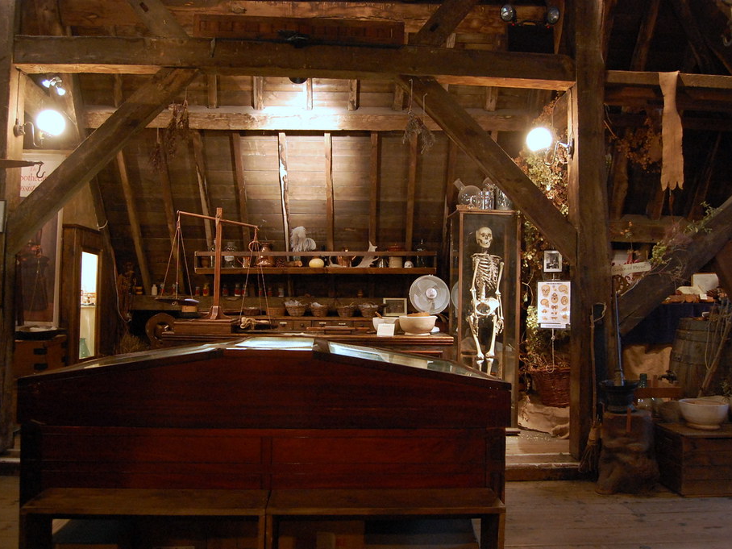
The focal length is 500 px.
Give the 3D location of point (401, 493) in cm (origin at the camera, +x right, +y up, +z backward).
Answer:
(16, -97, -224)

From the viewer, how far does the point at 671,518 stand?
339cm

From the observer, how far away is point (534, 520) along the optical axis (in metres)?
3.34

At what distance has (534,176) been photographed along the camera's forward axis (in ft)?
19.5

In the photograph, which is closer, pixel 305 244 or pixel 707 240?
pixel 707 240

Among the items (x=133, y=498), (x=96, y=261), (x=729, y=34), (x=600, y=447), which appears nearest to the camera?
(x=133, y=498)

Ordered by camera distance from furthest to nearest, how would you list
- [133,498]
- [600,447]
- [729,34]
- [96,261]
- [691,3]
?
[96,261]
[691,3]
[729,34]
[600,447]
[133,498]

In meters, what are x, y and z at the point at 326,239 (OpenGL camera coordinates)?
(-0.58, 0.51, -7.34)

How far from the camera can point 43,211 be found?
4.27m

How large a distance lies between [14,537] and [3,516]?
391 mm

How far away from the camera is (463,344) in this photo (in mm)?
5527

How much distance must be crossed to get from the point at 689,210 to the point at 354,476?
710cm

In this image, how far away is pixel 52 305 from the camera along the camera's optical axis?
630 centimetres

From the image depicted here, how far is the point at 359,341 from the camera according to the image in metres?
4.86

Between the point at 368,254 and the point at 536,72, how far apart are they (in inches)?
128

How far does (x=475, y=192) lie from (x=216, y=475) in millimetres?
4962

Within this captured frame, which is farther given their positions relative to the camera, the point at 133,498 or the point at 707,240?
the point at 707,240

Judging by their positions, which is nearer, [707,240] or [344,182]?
[707,240]

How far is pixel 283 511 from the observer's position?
6.73ft

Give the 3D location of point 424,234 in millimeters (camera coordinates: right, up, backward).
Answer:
(847, 585, -7330)

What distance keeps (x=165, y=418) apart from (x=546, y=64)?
4227mm

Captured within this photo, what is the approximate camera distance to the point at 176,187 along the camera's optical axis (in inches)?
270

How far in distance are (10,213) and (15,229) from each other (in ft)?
0.48
